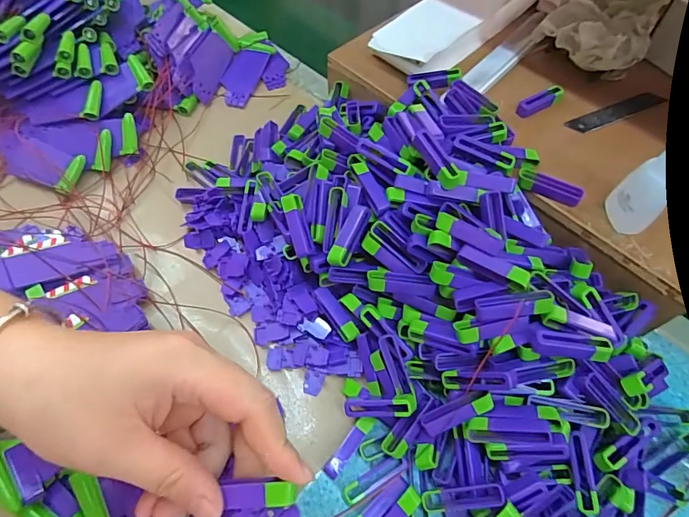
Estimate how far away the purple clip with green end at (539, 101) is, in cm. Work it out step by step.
Endpoints: (515, 112), (563, 90)
Actual size ≈ 4.5 cm
Size in the image = sqrt((563 - 515)^2 + (112 - 90)^2) = 53 px
Focal length ≈ 430 px
Distance = focal length * actual size / size in the image = 430 * 4.5 / 53 = 36.5 cm
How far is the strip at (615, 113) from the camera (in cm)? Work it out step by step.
Endpoints: (570, 129), (659, 95)
Actual size ≈ 8.1 cm
Size in the image = sqrt((659 - 570)^2 + (129 - 95)^2) = 95 px
Distance = focal length * actual size / size in the image = 430 * 8.1 / 95 = 36.7 cm
